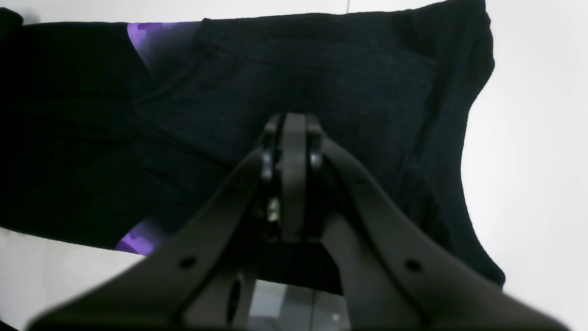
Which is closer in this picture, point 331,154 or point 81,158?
point 331,154

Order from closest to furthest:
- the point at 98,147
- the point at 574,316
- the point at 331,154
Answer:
the point at 331,154, the point at 574,316, the point at 98,147

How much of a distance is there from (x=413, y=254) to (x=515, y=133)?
170 millimetres

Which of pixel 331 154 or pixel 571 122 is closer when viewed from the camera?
pixel 331 154

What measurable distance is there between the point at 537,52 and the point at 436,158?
3.66 inches

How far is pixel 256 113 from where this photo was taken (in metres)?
0.212

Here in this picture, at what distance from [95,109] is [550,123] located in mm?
329

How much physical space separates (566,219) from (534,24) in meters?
0.124

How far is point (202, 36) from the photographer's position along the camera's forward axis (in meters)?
0.222

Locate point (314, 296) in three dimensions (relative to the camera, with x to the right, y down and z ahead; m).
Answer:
(0.015, 0.091, 0.201)

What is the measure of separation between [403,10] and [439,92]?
0.062 metres

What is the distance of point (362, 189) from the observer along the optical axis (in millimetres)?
80

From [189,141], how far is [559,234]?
0.825 ft

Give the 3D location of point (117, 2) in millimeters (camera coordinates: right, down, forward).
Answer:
(-154, -141, 249)

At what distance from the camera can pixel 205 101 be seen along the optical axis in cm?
21.9

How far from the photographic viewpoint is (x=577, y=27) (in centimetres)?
17.3

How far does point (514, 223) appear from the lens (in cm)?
17.6

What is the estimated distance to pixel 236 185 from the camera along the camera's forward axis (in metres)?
0.085

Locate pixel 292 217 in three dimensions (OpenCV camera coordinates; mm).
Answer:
(0, 17, 97)

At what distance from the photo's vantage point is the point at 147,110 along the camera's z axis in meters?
0.225

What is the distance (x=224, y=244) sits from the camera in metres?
0.064

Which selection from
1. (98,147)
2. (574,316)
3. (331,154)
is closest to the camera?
(331,154)

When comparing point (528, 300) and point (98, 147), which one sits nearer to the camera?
point (528, 300)
